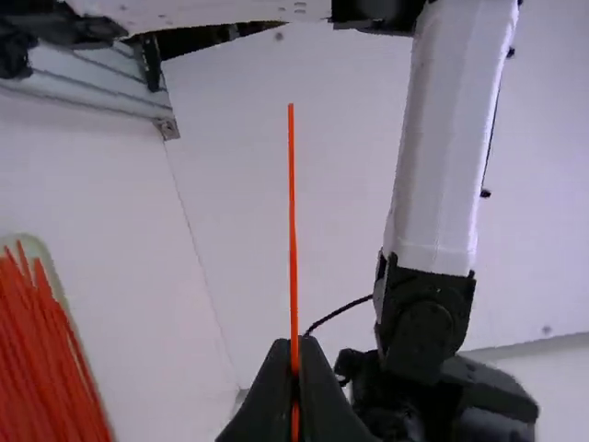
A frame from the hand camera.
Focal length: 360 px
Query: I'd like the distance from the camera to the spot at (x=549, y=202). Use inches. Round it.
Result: 29 inches
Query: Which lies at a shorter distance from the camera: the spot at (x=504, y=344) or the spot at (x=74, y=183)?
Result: The spot at (x=74, y=183)
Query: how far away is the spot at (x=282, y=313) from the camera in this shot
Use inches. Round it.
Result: 33 inches
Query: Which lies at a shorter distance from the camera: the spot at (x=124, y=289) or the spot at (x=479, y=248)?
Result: The spot at (x=124, y=289)
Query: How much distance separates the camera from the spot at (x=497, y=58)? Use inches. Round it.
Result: 9 inches
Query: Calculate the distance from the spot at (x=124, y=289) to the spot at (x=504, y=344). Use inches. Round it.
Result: 31 inches
